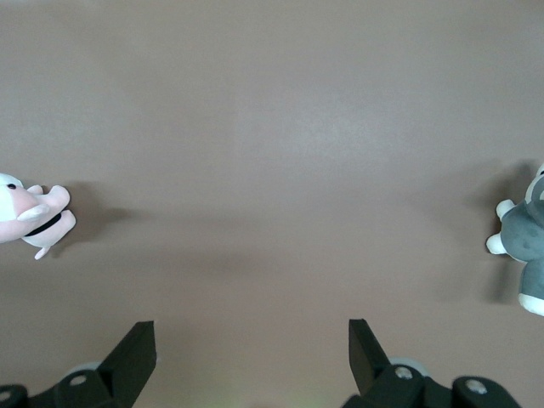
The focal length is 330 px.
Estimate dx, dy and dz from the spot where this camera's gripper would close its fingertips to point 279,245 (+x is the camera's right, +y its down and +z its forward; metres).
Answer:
(0.021, 0.021, 0.501)

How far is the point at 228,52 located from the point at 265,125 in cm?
15.4

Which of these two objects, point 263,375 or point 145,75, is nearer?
point 145,75

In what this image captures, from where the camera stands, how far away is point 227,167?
64.7 cm

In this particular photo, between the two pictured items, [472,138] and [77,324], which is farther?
[77,324]

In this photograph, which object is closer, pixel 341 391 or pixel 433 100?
pixel 433 100

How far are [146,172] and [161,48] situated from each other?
0.780 ft

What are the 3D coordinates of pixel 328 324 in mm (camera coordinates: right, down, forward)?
(113, 248, 684)

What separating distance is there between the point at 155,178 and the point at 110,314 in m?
0.303

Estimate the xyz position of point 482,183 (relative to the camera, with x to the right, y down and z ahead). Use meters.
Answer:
(0.414, -0.044, 0.648)

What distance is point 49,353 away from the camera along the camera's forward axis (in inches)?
27.26

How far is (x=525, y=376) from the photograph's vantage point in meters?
0.696

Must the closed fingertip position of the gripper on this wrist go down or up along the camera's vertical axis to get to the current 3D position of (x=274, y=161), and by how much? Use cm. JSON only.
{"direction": "up", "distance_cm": 14.5}

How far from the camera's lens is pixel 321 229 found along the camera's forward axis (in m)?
0.660

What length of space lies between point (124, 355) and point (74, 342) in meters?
0.719

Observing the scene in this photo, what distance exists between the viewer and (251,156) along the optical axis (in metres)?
0.644

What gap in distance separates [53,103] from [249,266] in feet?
1.630

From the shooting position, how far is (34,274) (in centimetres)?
67.1

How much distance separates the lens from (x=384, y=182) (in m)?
0.649

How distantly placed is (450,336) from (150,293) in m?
0.634

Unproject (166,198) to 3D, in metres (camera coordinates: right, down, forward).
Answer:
(-0.215, -0.014, 0.654)

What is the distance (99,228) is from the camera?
66.0 centimetres

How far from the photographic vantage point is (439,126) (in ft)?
2.082

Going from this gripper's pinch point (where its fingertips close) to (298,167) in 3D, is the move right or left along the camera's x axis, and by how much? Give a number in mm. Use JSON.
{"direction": "right", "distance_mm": 59}

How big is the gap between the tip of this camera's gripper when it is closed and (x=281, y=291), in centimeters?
52.6
